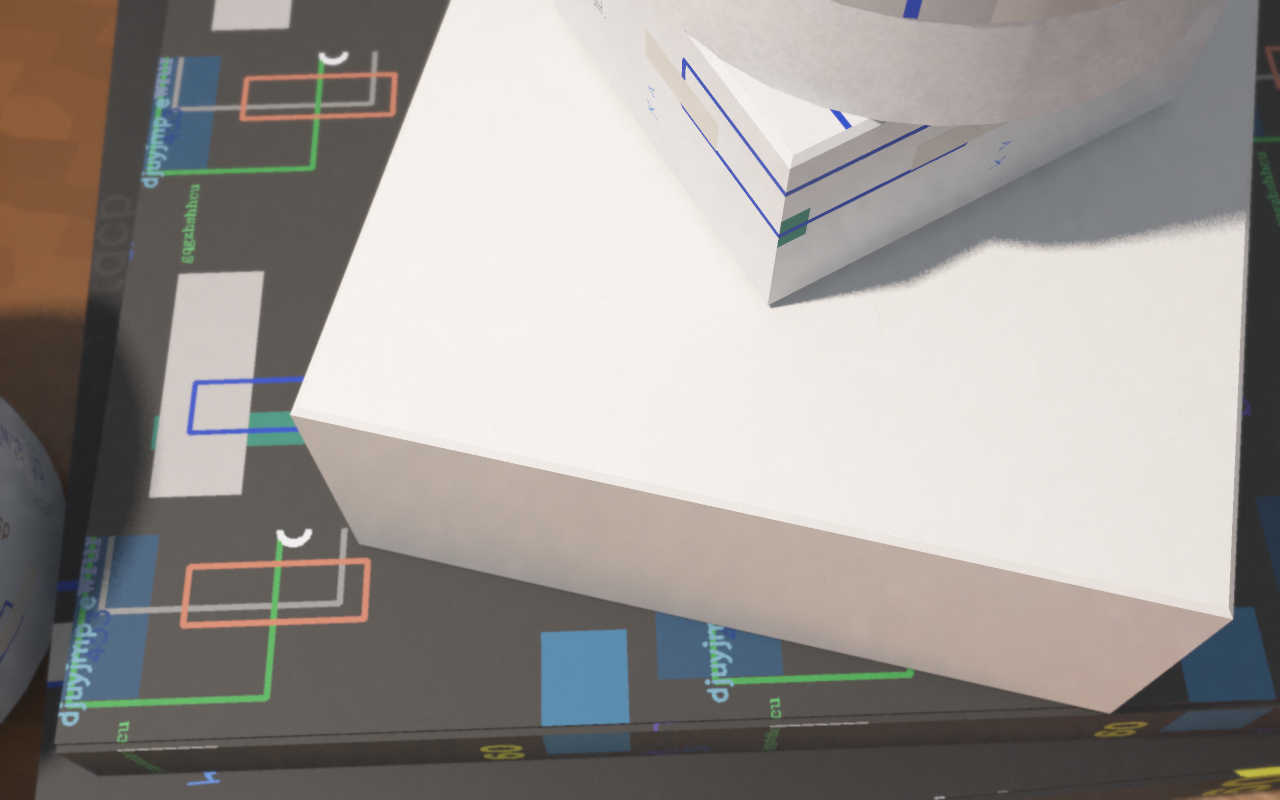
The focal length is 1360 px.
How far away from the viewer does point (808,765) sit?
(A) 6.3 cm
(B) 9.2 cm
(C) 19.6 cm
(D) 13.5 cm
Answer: (C) 19.6 cm
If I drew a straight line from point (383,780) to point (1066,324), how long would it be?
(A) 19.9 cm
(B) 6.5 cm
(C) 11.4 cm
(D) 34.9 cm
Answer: (C) 11.4 cm
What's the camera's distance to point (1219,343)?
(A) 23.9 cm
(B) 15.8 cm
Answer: (B) 15.8 cm
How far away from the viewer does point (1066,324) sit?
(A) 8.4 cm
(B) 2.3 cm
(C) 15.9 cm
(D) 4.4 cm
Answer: (C) 15.9 cm
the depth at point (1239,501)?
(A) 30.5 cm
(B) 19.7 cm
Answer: (B) 19.7 cm
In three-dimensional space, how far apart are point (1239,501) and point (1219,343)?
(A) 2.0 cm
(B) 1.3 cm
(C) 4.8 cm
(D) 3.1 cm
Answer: (C) 4.8 cm
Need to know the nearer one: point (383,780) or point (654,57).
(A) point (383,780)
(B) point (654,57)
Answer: (B) point (654,57)
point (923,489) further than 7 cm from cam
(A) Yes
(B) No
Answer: (A) Yes
